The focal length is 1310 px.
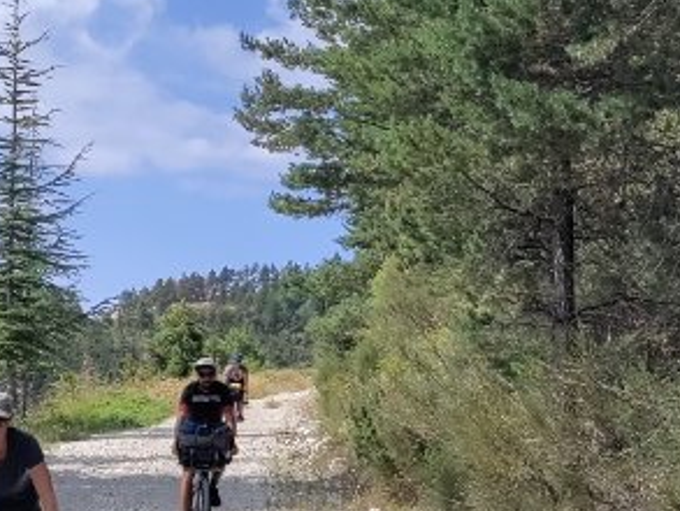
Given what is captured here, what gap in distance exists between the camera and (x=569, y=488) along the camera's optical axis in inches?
409

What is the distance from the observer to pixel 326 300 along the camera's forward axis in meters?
26.5

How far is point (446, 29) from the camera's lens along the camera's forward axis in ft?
35.8

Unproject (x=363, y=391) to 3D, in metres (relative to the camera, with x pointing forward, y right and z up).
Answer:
(19.24, 0.39, -2.01)

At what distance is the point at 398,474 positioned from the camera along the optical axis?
1632 centimetres

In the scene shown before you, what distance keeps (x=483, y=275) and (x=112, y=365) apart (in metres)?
41.9

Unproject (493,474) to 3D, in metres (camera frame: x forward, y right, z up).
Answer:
(11.66, 1.41, -1.99)

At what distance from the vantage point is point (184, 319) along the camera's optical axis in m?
55.4

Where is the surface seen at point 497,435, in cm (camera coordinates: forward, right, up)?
(1179, 146, -165)

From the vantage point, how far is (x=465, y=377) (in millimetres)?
13214

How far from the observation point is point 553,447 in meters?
10.6

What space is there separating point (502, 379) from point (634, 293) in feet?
5.17

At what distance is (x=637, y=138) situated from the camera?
422 inches

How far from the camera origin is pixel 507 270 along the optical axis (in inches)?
591
